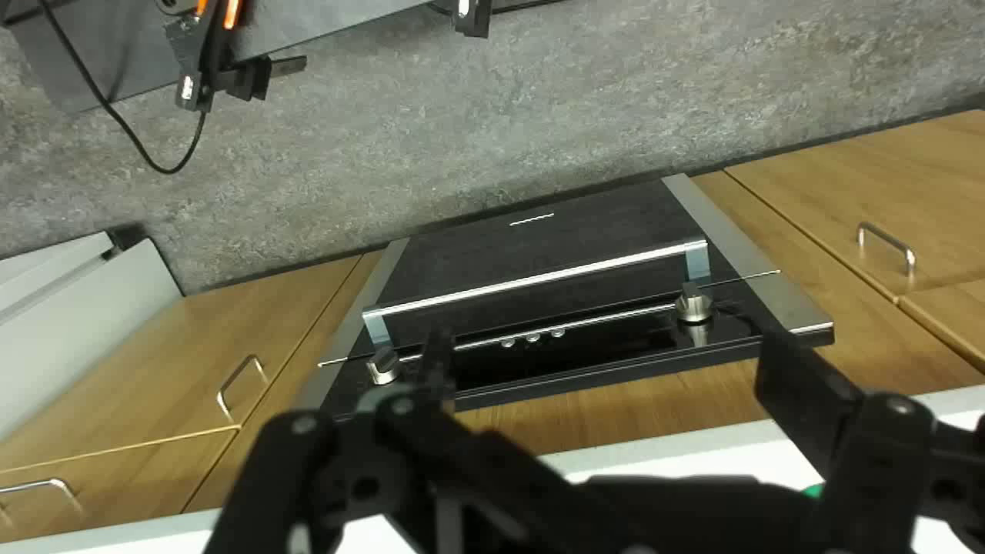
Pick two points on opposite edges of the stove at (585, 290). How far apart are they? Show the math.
Physical span ≈ 59.1 cm
Endpoints: (335, 337), (766, 257)
Apparent span = sqrt((766 - 335)^2 + (337 - 257)^2) = 438 px
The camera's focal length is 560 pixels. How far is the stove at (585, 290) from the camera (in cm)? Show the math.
Depth = focal length * physical span / apparent span = 560 * 59.1 / 438 = 75.6 cm
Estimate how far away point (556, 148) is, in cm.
121.8
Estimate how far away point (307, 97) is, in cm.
123.7
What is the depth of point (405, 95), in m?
1.210
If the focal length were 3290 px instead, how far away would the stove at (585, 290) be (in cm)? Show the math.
Depth = focal length * physical span / apparent span = 3290 * 59.1 / 438 = 443.9 cm
